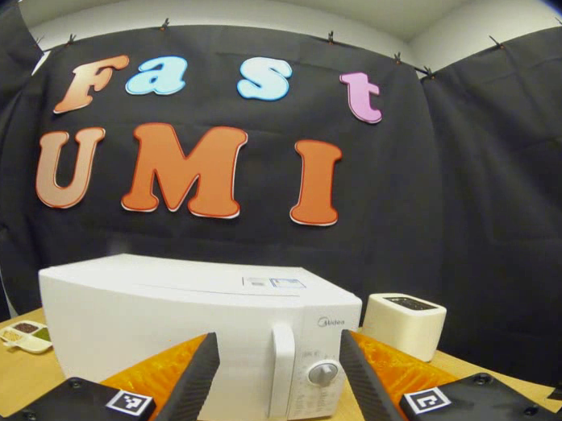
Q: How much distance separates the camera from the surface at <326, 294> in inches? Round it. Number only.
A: 12
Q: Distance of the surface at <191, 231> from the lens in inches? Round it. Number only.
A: 29
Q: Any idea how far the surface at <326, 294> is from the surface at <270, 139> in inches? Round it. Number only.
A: 24
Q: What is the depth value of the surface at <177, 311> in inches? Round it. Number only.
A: 9
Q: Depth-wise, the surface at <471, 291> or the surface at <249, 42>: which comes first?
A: surface at <471, 291>
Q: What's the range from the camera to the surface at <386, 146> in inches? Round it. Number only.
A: 33
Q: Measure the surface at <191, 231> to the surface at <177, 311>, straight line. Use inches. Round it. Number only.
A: 20
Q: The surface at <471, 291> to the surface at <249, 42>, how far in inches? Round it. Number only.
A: 53
